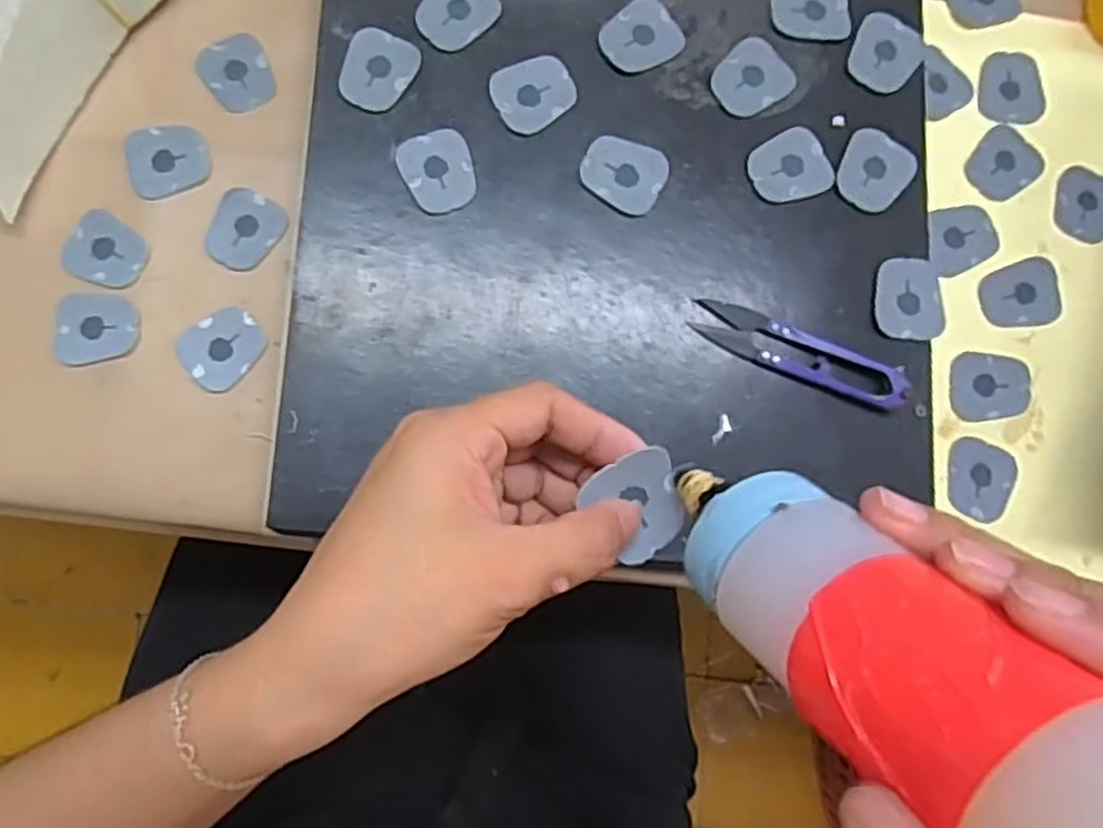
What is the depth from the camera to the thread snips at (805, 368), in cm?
35.2
